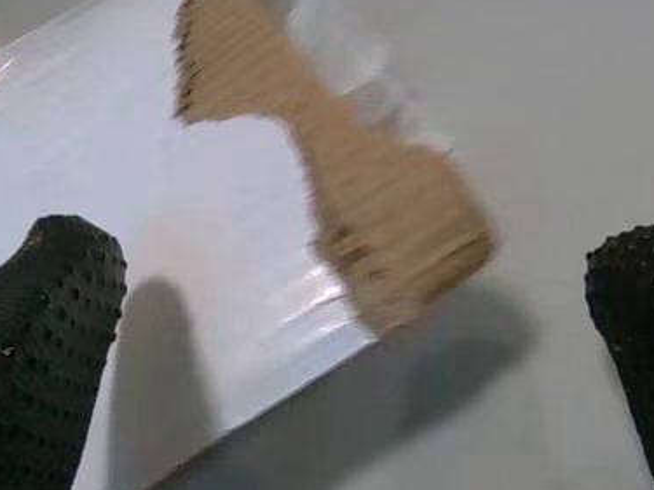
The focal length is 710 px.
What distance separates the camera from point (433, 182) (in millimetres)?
106

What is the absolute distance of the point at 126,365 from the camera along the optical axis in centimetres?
11.2

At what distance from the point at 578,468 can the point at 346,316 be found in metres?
0.042

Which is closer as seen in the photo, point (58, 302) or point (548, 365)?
point (58, 302)

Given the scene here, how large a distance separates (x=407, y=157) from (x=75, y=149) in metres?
0.068

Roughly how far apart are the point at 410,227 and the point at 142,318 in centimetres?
4.6

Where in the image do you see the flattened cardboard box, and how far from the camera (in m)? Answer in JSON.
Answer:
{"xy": [21, 185], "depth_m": 0.137}

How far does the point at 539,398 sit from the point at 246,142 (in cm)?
6.6

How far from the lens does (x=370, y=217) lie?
10.6 centimetres

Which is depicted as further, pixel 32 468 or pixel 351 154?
pixel 351 154

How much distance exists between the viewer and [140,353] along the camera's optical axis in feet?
0.369

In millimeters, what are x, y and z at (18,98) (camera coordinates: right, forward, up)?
(-74, 165, 35)

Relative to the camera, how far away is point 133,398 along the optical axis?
109mm

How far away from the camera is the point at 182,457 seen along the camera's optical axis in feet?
0.331

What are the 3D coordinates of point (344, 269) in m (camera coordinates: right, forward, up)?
(0.002, 0.105, -0.003)

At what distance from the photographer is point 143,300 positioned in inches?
4.59

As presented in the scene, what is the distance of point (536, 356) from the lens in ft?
0.398

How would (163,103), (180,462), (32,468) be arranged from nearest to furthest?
(32,468)
(180,462)
(163,103)
